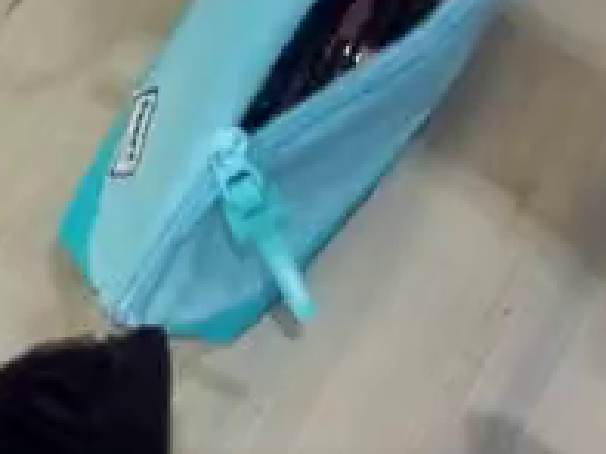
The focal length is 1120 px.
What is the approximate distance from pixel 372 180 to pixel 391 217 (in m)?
0.02

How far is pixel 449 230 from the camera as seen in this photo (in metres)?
0.43

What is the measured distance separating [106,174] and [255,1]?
0.08 m

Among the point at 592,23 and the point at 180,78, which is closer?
the point at 180,78

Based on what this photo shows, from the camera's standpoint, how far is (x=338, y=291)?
421 millimetres

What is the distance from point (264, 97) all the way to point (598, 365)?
0.539ft

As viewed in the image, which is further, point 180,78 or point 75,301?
point 75,301

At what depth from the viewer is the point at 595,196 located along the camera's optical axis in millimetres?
442

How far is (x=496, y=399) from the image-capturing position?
41.5 cm

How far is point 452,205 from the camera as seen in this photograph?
436mm

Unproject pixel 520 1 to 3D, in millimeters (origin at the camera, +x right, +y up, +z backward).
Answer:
(85, 89, -465)

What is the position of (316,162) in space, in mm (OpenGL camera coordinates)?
(4, 21, -372)

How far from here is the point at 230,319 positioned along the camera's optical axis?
394mm

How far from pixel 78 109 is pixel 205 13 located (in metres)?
0.08

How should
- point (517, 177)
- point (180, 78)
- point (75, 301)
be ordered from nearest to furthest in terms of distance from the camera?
point (180, 78) < point (75, 301) < point (517, 177)

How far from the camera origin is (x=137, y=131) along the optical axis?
38.4cm

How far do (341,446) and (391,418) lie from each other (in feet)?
0.07

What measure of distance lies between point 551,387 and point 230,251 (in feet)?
0.45

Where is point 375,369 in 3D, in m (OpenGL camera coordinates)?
(0.026, -0.052, -0.414)

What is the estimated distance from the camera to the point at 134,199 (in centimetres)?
36.6

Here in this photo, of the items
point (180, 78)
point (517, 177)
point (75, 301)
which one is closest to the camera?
point (180, 78)

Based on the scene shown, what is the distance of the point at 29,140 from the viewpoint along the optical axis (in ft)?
1.40
